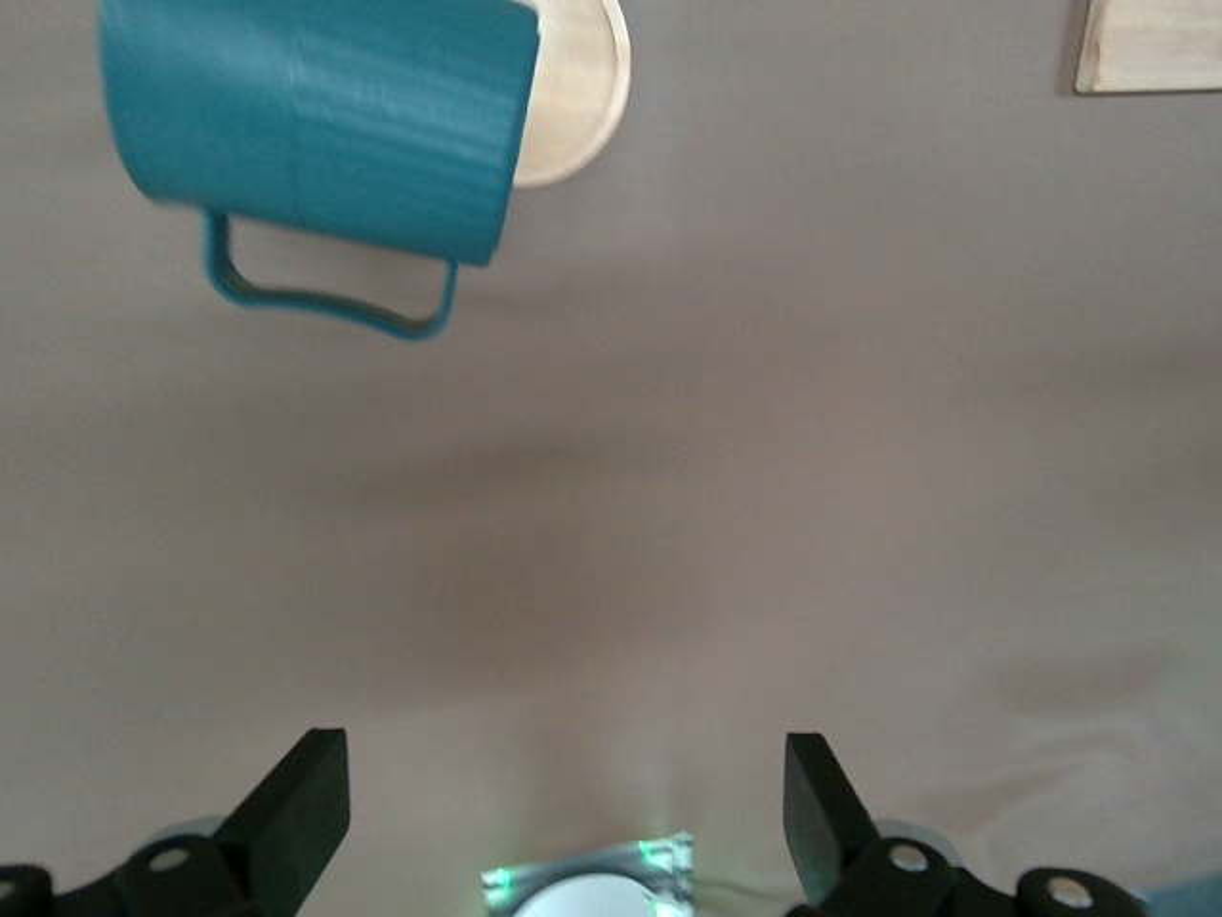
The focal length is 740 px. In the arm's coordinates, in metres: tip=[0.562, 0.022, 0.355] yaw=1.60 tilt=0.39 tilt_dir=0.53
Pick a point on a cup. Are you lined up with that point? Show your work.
Cup: at (317, 115)
Spot straight below the gripper: (493, 339)
Gap right in the image ≈ -0.059 m
Gap up in the image ≈ 0.132 m
Image right, in the arm's axes = (cos(yaw), sin(yaw)) = (cos(1.60), sin(1.60)) = (-0.029, 1.000)
Image up, in the arm's axes = (-sin(yaw), cos(yaw)) = (-1.000, -0.029)
Move = gap right × image right + gap up × image up = -0.059 × (-0.029, 1.000) + 0.132 × (-1.000, -0.029) = (-0.130, -0.063) m
New position = tip + move = (0.562, 0.022) + (-0.130, -0.063) = (0.432, -0.041) m
Length of the move = √((-0.130)² + (-0.063)²) = 0.144 m
Lined up (within 0.02 m)? 0.144 ≥ 0.02, so no
